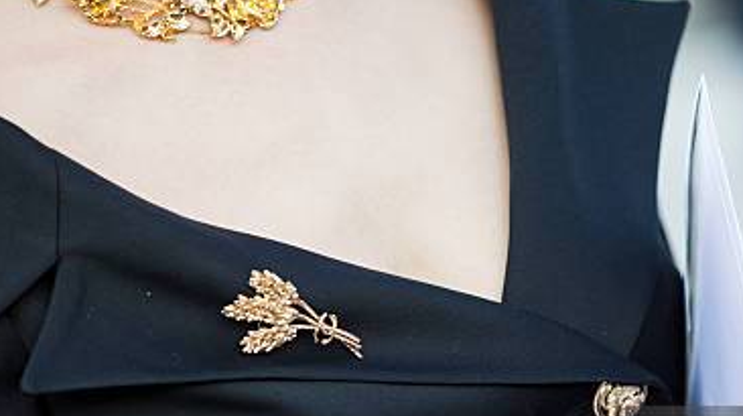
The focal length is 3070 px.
[request] What distance separates the gold jewelry at (285, 317) from the camera?
[reply] Roughly 1.24 m.
[request] Not the pixel distance, the real one: how far is the gold jewelry at (285, 317) from the white paper at (723, 327)?
[reply] Roughly 0.18 m.
[request] distance camera the white paper
[reply] Roughly 1.23 m.
